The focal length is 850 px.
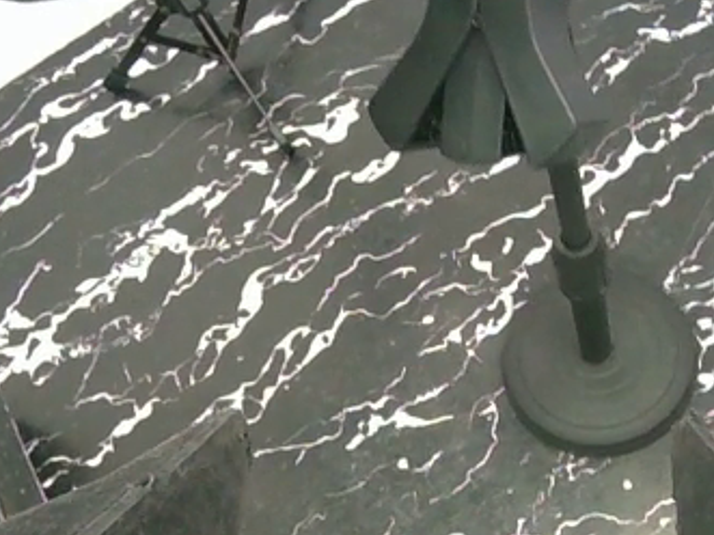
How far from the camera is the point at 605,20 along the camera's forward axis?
0.59m

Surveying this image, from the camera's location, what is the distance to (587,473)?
0.44 meters

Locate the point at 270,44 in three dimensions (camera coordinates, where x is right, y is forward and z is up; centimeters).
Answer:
(-6.4, 67.4, 17.0)

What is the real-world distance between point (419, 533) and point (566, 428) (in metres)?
0.10

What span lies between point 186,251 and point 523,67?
440 mm

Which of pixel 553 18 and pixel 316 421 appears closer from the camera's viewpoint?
pixel 553 18

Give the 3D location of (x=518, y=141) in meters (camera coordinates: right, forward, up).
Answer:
(0.039, 0.203, 0.030)

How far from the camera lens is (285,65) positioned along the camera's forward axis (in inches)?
25.90

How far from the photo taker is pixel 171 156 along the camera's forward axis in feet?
2.13

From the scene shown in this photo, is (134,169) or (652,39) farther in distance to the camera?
(134,169)

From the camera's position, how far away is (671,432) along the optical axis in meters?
0.44

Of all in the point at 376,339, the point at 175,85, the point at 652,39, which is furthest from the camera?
the point at 175,85

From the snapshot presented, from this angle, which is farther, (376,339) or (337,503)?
(376,339)

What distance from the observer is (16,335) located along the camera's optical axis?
0.61 meters

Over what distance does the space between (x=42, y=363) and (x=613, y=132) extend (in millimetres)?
411

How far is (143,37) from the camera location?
0.65m

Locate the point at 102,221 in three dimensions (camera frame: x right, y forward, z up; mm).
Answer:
(-181, 639, 32)

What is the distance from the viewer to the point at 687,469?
0.426ft

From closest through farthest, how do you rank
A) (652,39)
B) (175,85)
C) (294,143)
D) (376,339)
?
(376,339), (652,39), (294,143), (175,85)

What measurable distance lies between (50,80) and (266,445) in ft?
1.27

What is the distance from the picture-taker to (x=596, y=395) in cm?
45.7

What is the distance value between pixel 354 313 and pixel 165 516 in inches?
16.78

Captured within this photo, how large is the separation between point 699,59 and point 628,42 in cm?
5.1
